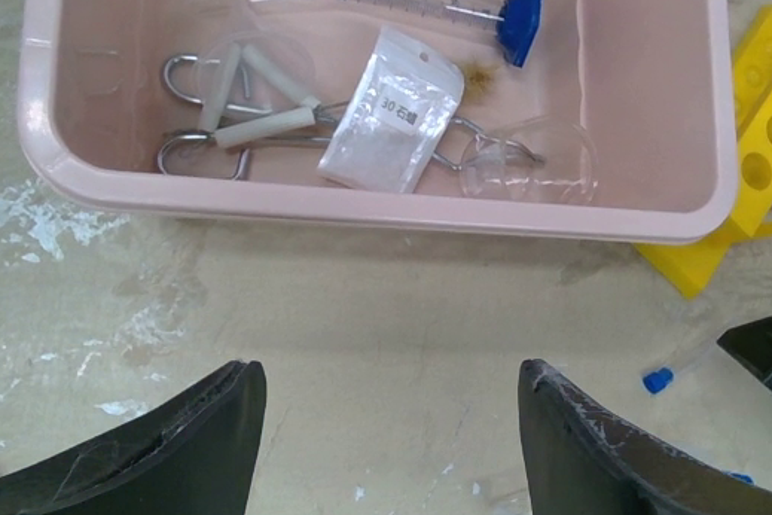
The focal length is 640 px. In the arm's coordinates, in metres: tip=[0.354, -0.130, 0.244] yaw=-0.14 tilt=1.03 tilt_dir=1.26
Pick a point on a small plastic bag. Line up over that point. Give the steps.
Small plastic bag: pixel (411, 88)
Spot straight below the gripper: (296, 378)
Gap right in the image ≈ 0.054 m
Gap up in the image ≈ 0.163 m
Image right, in the arm's axes = (cos(yaw), sin(yaw)) = (cos(-0.14), sin(-0.14)) = (0.990, -0.140)
Image up, in the arm's axes = (-sin(yaw), cos(yaw)) = (0.140, 0.990)
Move = gap right × image right + gap up × image up = 0.054 × (0.990, -0.140) + 0.163 × (0.140, 0.990) = (0.076, 0.154) m
New position = tip + move = (0.354, -0.130) + (0.076, 0.154) = (0.430, 0.024) m
Distance to move = √(0.076² + 0.154²) = 0.172 m
Already lined up (within 0.02 m)? 0.172 ≥ 0.02, so no
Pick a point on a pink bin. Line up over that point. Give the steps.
Pink bin: pixel (625, 73)
Spot straight below the gripper: (296, 378)
Gap right in the image ≈ 0.165 m
Gap up in the image ≈ 0.168 m
Image right, in the arm's axes = (cos(yaw), sin(yaw)) = (cos(-0.14), sin(-0.14)) = (0.990, -0.140)
Image up, in the arm's axes = (-sin(yaw), cos(yaw)) = (0.140, 0.990)
Move = gap right × image right + gap up × image up = 0.165 × (0.990, -0.140) + 0.168 × (0.140, 0.990) = (0.187, 0.143) m
New position = tip + move = (0.354, -0.130) + (0.187, 0.143) = (0.541, 0.013) m
Distance to move = √(0.187² + 0.143²) = 0.235 m
Already lined up (within 0.02 m)? 0.235 ≥ 0.02, so no
